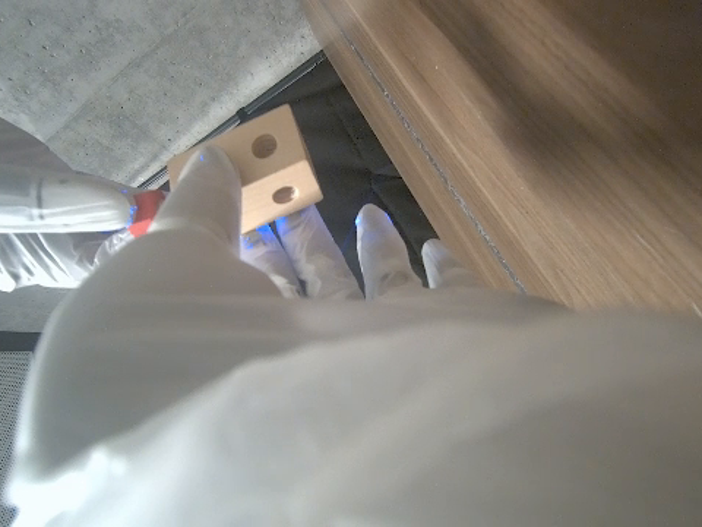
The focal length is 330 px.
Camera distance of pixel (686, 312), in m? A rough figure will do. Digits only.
0.14
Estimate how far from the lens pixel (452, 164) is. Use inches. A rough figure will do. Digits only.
13
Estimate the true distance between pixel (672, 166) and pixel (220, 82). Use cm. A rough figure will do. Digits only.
96
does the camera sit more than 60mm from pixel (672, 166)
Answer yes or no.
yes
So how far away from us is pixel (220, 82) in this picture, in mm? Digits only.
856
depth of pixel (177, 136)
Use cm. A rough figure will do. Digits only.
92
